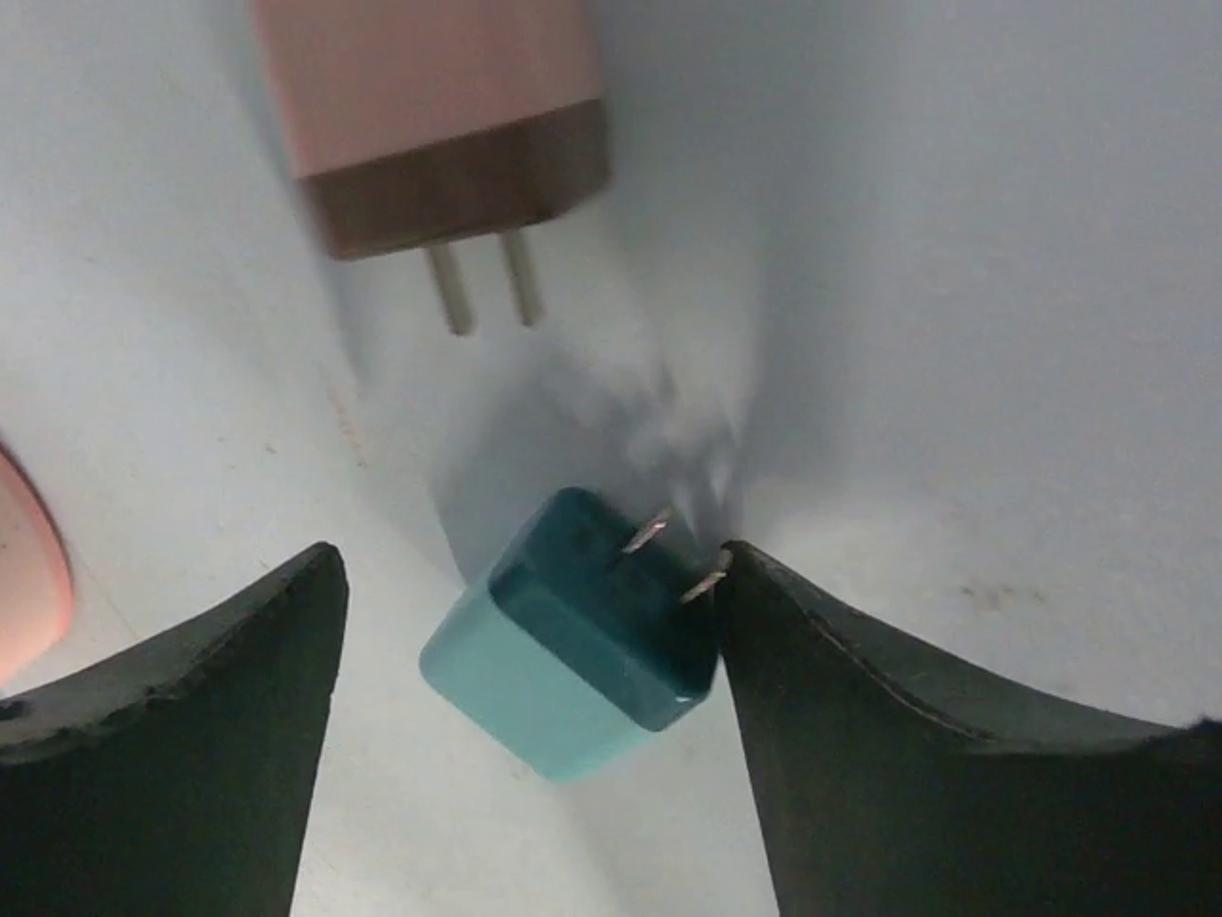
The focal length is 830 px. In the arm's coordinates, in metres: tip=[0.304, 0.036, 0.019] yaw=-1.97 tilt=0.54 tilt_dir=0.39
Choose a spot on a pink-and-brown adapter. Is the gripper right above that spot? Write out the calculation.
Pink-and-brown adapter: at (451, 115)
Where the gripper would land: (527, 558)
Gap right in the picture: about -0.003 m
Gap up in the picture: about 0.077 m
Picture right, in the arm's axes = (cos(yaw), sin(yaw)) = (cos(-1.97), sin(-1.97)) = (-0.389, -0.921)
Picture up, in the arm's axes = (-sin(yaw), cos(yaw)) = (0.921, -0.389)
Move = gap right * picture right + gap up * picture up = -0.003 * (-0.389, -0.921) + 0.077 * (0.921, -0.389) = (0.072, -0.027) m
New position = tip + move = (0.304, 0.036) + (0.072, -0.027) = (0.376, 0.009) m
Distance to move = sqrt(0.072^2 + (-0.027)^2) = 0.077 m
Lined up (within 0.02 m)? 0.077 >= 0.02, so no
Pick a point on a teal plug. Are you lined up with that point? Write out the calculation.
Teal plug: at (568, 639)
Where the gripper would land: (527, 558)
Gap right in the picture: about 0.013 m
Gap up in the picture: about -0.002 m
Picture right, in the arm's axes = (cos(yaw), sin(yaw)) = (cos(-1.97), sin(-1.97)) = (-0.389, -0.921)
Picture up, in the arm's axes = (-sin(yaw), cos(yaw)) = (0.921, -0.389)
Move = gap right * picture right + gap up * picture up = 0.013 * (-0.389, -0.921) + (-0.002) * (0.921, -0.389) = (-0.007, -0.011) m
New position = tip + move = (0.304, 0.036) + (-0.007, -0.011) = (0.297, 0.025) m
Distance to move = sqrt((-0.007)^2 + (-0.011)^2) = 0.013 m
Lined up (within 0.02 m)? 0.013 < 0.02, so yes
